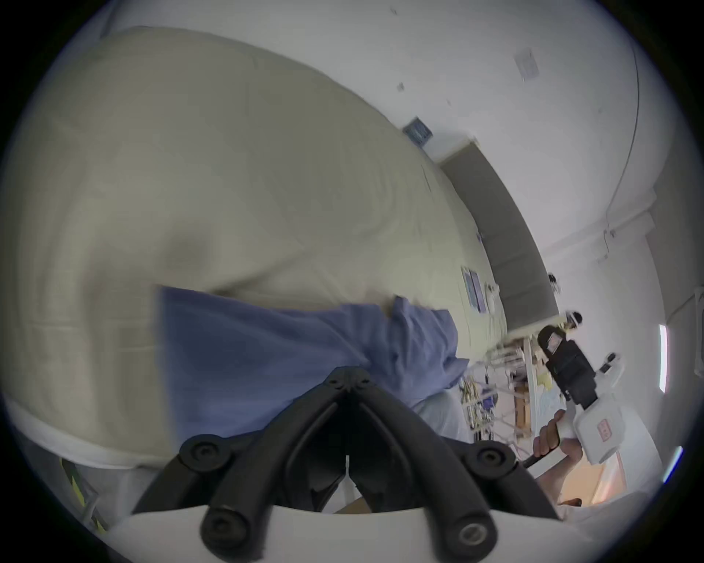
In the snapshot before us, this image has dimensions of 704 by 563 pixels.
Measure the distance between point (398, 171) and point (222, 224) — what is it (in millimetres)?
572

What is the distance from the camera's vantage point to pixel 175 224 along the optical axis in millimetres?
143

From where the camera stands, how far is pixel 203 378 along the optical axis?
12.1 cm

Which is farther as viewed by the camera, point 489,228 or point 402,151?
point 489,228

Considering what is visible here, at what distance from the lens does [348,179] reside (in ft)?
1.209

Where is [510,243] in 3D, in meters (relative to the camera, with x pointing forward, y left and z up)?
(0.835, -0.787, 0.196)

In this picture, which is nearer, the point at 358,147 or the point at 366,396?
the point at 366,396

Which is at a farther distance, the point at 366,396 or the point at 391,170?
the point at 391,170

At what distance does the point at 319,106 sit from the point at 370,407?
25.20 inches

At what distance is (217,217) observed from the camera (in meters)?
0.177

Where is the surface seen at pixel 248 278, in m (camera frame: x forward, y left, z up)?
(0.183, 0.100, 0.004)

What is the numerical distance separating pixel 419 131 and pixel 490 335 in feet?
3.898

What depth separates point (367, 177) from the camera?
426 millimetres

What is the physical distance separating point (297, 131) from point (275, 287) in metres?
0.312

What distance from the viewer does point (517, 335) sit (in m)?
0.759

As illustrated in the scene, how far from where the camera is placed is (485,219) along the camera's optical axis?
0.938 m

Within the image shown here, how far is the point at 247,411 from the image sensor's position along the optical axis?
0.441ft

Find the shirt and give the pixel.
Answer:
(247,349)
